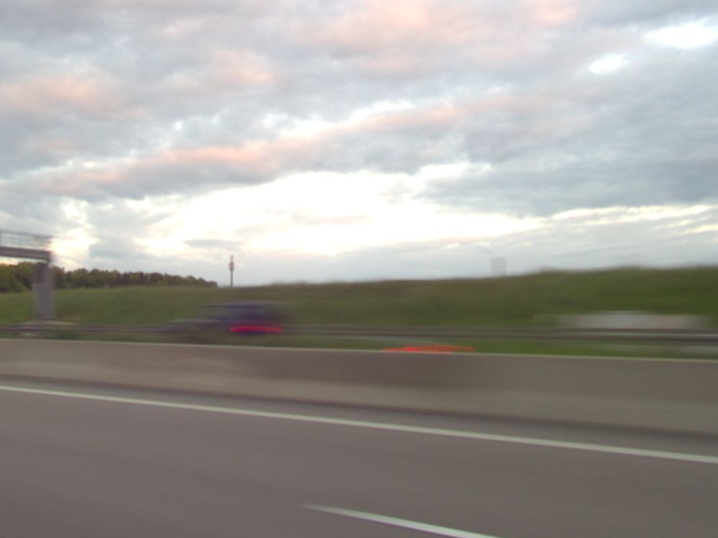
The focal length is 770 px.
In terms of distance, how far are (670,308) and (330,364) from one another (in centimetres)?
2308

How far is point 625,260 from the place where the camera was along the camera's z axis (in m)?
35.6

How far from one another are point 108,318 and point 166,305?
406 cm

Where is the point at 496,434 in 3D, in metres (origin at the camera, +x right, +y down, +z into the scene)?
(1.48, 1.80, 8.90)

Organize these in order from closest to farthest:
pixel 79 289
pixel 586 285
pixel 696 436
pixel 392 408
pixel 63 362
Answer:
pixel 696 436 < pixel 392 408 < pixel 63 362 < pixel 586 285 < pixel 79 289

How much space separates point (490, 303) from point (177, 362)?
23624 millimetres

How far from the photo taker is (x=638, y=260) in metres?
35.6

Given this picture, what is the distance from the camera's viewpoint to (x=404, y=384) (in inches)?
425

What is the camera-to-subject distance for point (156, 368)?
13.3 metres

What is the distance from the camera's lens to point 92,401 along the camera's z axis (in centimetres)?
1164

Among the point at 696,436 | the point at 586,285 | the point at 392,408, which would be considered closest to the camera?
the point at 696,436

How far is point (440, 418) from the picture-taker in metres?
10.2

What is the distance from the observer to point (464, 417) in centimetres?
1018

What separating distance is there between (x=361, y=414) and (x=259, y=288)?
113ft

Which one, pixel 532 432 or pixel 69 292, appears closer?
pixel 532 432

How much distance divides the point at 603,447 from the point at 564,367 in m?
1.75

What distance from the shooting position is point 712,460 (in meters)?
7.73

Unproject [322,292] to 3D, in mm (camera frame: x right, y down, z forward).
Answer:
(-1988, 1241, 41159)

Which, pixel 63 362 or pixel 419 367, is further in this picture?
pixel 63 362

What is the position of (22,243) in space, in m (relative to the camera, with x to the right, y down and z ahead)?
(-21.46, -1.68, 46.33)

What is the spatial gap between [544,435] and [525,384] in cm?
129

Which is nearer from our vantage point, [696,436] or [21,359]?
[696,436]

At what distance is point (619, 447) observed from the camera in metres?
8.22
